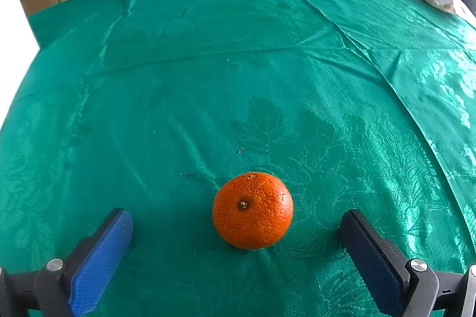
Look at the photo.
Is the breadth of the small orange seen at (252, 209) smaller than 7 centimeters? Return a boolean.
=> True
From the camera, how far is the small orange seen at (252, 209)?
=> 3.6 inches.
